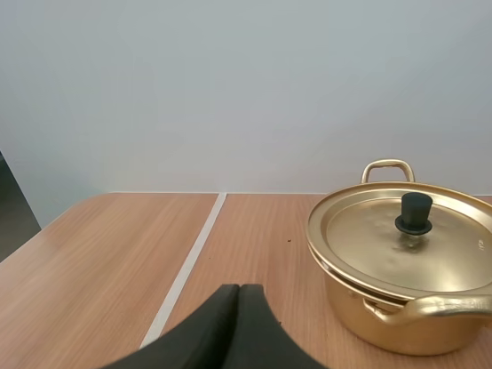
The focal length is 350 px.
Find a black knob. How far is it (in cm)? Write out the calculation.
Pixel: (412, 222)
Edges: (413, 192), (413, 235)
Apparent size = 235 − 192 = 43 px
Physical size ≈ 3.3 cm
Depth = focal length × physical size / apparent size = 350 × 3.3 / 43 = 26.9 cm
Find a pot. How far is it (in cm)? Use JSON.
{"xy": [424, 264], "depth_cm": 24.0}
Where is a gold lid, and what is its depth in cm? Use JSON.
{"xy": [476, 252], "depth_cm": 25.1}
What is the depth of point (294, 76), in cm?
41.6
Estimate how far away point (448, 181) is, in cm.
46.7
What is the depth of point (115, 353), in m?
0.272
